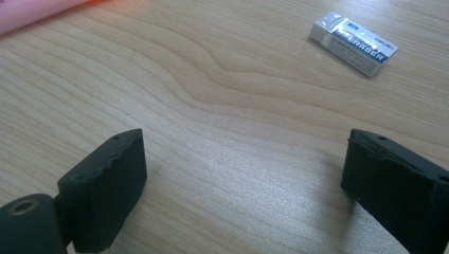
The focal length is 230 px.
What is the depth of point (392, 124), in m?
0.112
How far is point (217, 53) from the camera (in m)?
0.134
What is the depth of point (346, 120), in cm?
11.3
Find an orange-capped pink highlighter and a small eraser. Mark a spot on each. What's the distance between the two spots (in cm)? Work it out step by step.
Orange-capped pink highlighter: pixel (20, 12), depth ≈ 13.7 cm
Small eraser: pixel (357, 44), depth ≈ 12.2 cm
Difference across the image ≈ 19.4 cm
Depth difference = 13.7 - 12.2 = 1.5 cm
Total distance = sqrt(difference across the image^2 + depth difference^2) = sqrt(19.4^2 + 1.5^2) = 19.5 cm
